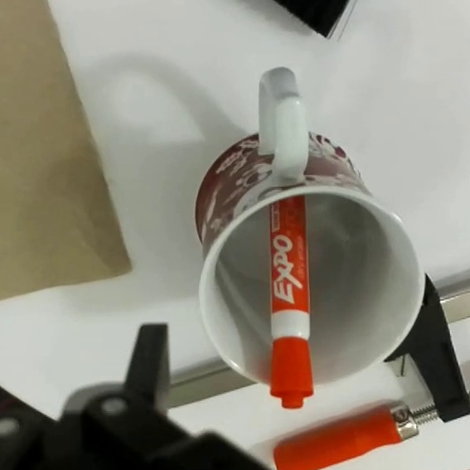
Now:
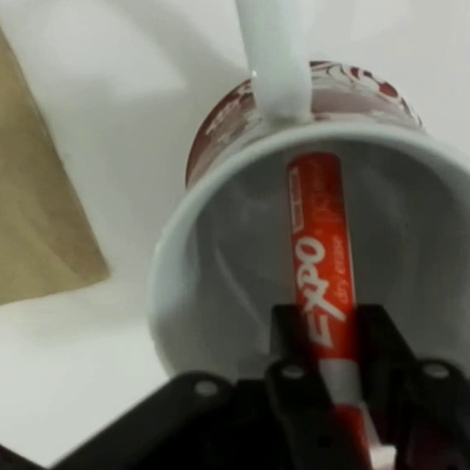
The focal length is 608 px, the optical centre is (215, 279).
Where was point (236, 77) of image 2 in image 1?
[239, 134]
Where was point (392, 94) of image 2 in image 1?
[342, 155]
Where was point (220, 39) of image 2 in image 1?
[230, 110]
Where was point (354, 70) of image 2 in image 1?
[318, 137]
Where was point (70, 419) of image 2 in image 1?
[84, 380]
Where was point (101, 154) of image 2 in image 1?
[137, 181]
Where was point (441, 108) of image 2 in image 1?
[372, 165]
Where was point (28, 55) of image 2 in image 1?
[93, 110]
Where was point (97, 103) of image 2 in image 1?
[139, 145]
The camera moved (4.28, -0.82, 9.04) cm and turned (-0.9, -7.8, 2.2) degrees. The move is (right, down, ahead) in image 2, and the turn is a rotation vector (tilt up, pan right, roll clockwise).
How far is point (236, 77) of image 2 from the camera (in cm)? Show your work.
Same point in image 1: (239, 134)
Lens distortion: small
Without the rotation = (239, 134) rotated by (0.9, 7.8, -2.2) degrees = (317, 119)
Disparity in x = 317 − 236 = 81 px
Pixels from centre = 317 − 215 = 102 px
Depth = (focal length × move right − pixels from centre × move ahead) ÷ disparity = (608 × 4.28 − 102 × 9.04) ÷ 81 = (2602.24 − 922.08) ÷ 81 = 1680.16 ÷ 81 = 20.7 cm
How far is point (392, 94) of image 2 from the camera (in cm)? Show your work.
Same point in image 1: (342, 155)
Lens distortion: small
Without the rotation = (342, 155) rotated by (0.9, 7.8, -2.2) degrees = (427, 133)
Disparity in y = 133 − 94 = 39 px
Pixels from centre = 133 − 279 = -146 px
Depth = (focal length × move down − pixels from centre × move ahead) ÷ disparity = (608 × (-0.82) − (-146) × 9.04) ÷ 39 = (-498.56 − (-1319.84)) ÷ 39 = 821.28 ÷ 39 = 21.1 cm
